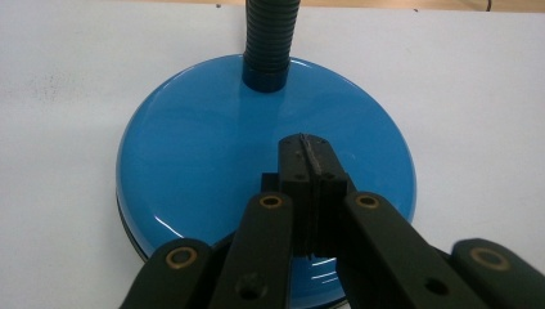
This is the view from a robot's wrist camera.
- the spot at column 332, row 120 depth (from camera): 0.141 m
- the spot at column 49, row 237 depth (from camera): 0.113 m
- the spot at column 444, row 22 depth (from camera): 0.289 m
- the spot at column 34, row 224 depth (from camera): 0.116 m
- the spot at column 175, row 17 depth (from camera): 0.231 m
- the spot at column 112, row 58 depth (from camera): 0.188 m
